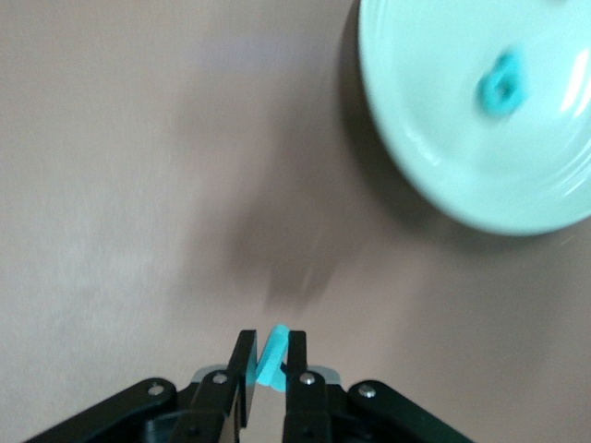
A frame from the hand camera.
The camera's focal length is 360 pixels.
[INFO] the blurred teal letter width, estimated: 0.023 meters.
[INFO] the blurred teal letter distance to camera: 0.197 meters.
